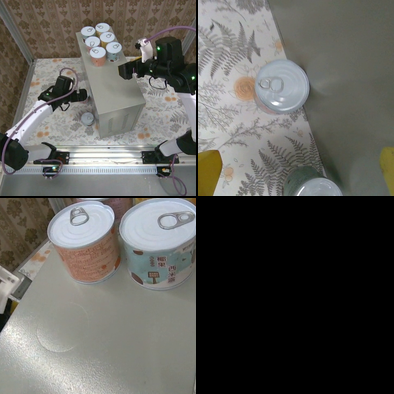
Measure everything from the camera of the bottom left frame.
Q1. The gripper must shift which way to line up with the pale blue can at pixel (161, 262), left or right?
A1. right

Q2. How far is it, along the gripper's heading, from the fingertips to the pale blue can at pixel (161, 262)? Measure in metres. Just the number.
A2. 0.116

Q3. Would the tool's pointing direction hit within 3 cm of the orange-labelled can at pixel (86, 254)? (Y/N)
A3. Y

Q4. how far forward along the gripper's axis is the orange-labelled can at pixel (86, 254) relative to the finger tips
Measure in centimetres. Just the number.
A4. 14.2

